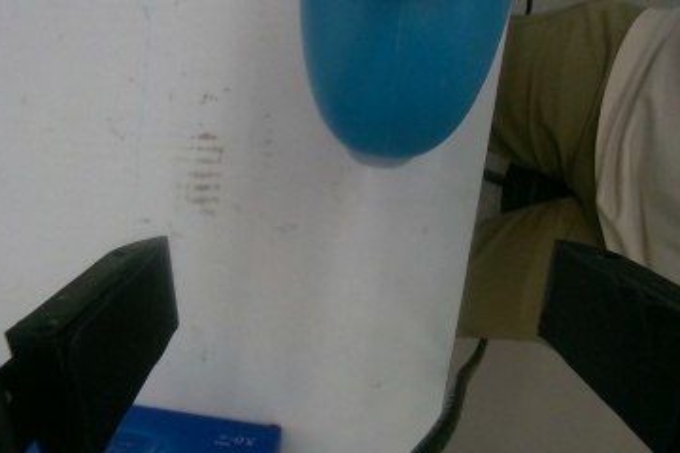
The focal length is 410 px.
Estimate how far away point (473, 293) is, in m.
0.48
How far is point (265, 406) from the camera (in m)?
0.38
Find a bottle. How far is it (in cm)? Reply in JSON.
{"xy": [401, 76], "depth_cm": 10.3}
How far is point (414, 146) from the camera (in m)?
0.12
